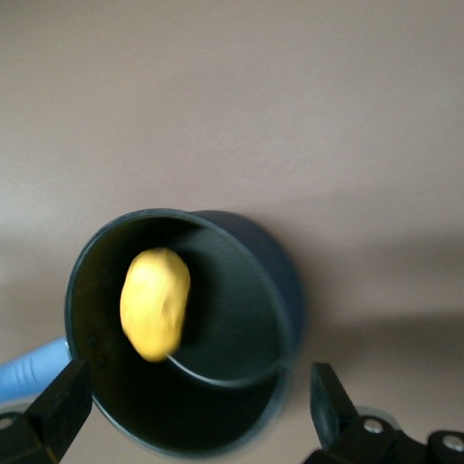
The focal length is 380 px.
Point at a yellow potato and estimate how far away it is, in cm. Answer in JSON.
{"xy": [156, 287], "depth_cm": 28.6}
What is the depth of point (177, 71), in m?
0.321
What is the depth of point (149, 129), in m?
0.338
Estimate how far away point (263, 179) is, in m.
0.301
